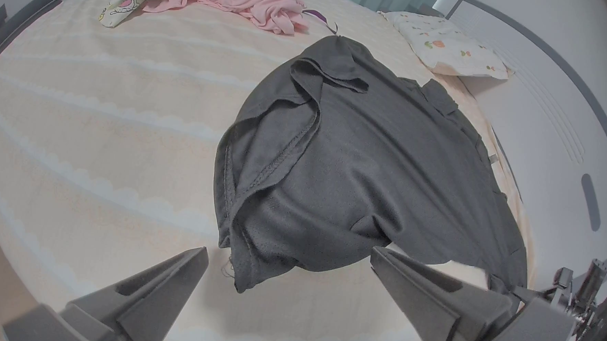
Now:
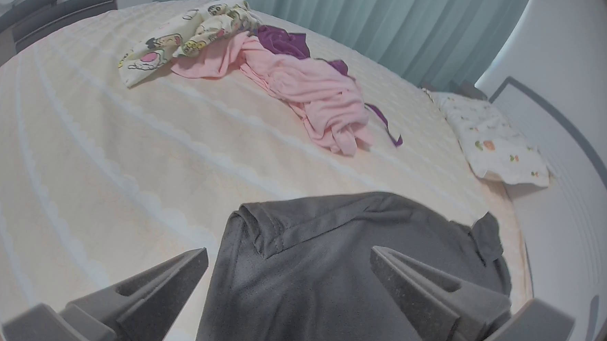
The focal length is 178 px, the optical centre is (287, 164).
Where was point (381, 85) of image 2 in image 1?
[329, 5]
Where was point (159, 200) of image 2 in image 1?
[152, 61]
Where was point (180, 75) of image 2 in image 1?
[151, 12]
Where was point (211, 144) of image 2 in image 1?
[184, 35]
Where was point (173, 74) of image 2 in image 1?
[145, 13]
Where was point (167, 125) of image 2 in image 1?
[150, 34]
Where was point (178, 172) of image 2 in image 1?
[164, 48]
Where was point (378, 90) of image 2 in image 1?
[324, 7]
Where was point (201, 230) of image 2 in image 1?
[183, 67]
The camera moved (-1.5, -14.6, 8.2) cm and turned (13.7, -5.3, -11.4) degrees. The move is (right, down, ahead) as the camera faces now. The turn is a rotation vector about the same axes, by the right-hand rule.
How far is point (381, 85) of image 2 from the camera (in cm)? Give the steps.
In image 1: (329, 5)
Lens distortion: too large to triangulate
Depth by eye ≈ 55.7 cm
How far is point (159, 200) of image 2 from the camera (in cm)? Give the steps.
In image 1: (152, 61)
Lens distortion: too large to triangulate
Depth by eye ≈ 13.5 cm
